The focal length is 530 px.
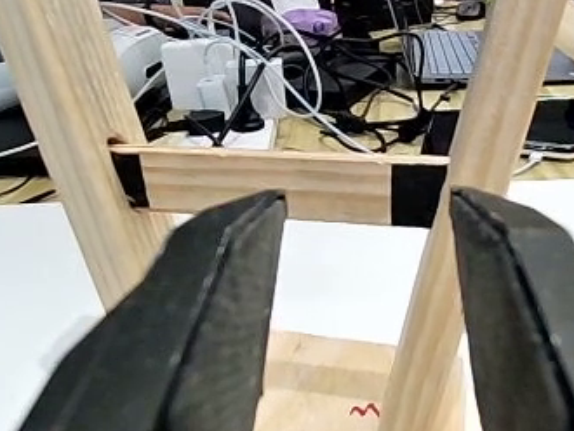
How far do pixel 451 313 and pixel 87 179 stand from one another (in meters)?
0.136

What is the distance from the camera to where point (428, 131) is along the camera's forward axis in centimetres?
55.7

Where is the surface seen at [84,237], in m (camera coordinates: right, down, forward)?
(-0.073, 0.007, 0.209)

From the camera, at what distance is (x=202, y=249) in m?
0.075

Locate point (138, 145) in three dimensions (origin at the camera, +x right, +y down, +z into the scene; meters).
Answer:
(-0.059, -0.029, 0.222)

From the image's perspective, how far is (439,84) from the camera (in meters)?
0.717

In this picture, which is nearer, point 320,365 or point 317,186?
point 317,186

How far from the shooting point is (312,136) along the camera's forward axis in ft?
1.954

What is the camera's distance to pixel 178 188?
20.7 cm

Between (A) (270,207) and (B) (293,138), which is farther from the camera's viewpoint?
(B) (293,138)

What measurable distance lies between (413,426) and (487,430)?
119 millimetres

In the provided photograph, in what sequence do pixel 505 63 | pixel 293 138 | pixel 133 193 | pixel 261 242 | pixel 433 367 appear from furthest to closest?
pixel 293 138 → pixel 133 193 → pixel 433 367 → pixel 505 63 → pixel 261 242

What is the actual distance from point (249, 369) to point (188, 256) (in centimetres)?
2.0

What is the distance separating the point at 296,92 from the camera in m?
0.631

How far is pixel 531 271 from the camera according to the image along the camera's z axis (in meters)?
0.064

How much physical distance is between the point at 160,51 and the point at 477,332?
0.658 meters

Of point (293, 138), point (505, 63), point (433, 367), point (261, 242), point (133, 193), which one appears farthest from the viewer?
point (293, 138)

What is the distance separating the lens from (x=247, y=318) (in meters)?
0.081

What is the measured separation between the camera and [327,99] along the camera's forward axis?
2.223 feet

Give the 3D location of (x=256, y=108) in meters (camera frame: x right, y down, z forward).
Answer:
(-0.032, -0.115, 0.566)

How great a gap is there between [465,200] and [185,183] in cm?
13.4

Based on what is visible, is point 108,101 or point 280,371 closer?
point 108,101

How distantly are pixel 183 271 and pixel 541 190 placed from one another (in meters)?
0.416
